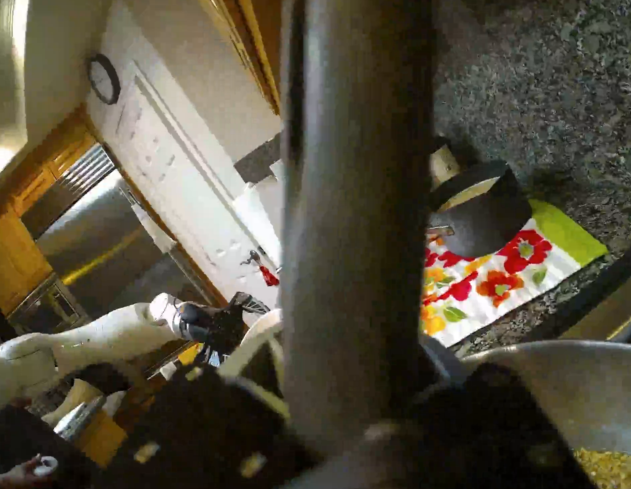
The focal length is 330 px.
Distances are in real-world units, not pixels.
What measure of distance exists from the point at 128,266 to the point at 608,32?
2.712 metres

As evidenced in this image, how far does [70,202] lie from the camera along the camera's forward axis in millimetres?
2263

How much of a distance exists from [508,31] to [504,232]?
0.281 metres

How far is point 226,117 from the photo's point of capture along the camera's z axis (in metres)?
1.485

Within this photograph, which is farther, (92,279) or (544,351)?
(92,279)

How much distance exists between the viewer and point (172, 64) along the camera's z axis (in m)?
1.421

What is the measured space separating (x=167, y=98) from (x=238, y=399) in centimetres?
178.3

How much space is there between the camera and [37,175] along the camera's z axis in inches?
87.52

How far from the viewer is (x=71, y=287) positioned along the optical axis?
7.853 ft

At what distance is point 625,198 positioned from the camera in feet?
1.129

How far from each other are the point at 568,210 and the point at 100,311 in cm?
289.7

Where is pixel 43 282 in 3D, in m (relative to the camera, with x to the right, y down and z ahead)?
(-2.120, 0.312, 2.360)

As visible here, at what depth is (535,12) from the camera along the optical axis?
315 mm

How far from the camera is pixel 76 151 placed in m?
2.190

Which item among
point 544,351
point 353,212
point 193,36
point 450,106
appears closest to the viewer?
point 353,212

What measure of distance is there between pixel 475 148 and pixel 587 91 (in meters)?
0.357

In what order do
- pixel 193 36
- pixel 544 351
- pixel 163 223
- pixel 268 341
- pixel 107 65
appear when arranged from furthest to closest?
pixel 163 223, pixel 107 65, pixel 193 36, pixel 544 351, pixel 268 341

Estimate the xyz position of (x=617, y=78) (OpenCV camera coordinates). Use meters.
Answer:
(0.328, -0.179, 0.272)

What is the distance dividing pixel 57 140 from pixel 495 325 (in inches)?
114.29

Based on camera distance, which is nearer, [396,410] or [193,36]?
[396,410]

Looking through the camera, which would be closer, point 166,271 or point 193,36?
point 193,36

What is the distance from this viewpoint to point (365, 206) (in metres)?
0.061

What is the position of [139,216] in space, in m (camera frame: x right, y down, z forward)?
(-1.214, -0.184, 2.229)
